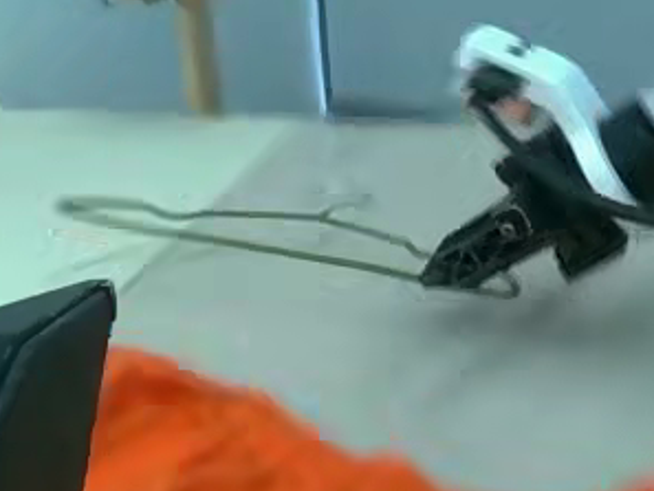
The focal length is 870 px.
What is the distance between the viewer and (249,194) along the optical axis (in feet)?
2.099

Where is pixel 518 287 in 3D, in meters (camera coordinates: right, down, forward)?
(0.104, 0.023, 0.478)

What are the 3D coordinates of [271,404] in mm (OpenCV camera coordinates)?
(-24, 69, 374)

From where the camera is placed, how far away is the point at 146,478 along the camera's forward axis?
12.36 inches

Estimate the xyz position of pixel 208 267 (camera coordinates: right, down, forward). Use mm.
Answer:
(-74, 14, 537)

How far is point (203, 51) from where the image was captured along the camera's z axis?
855mm

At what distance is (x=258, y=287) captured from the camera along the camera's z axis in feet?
1.674

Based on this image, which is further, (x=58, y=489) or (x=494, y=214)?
(x=494, y=214)

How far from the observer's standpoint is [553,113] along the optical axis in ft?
1.315

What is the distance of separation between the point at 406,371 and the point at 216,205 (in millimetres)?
257

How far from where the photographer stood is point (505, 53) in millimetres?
411

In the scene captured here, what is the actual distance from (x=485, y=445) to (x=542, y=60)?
0.181m

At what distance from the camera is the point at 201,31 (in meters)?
0.847

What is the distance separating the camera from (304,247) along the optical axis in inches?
21.70

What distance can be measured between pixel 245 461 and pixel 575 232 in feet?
0.621

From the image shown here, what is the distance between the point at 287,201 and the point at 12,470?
552 mm

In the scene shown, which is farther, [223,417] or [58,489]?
[223,417]

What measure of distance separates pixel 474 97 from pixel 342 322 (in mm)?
135

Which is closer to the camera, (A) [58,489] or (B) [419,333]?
(A) [58,489]

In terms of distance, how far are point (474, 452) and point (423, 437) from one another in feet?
0.077

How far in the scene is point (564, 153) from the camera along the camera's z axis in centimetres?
40.1
